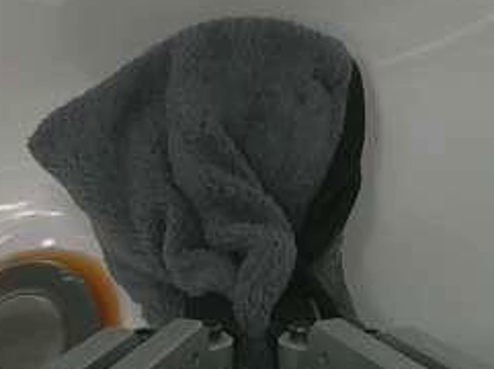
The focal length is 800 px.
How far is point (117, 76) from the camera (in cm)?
22.0
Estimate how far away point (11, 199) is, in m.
0.277
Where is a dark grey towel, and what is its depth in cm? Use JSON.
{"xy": [195, 156], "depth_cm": 20.5}
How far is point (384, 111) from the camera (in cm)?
23.4
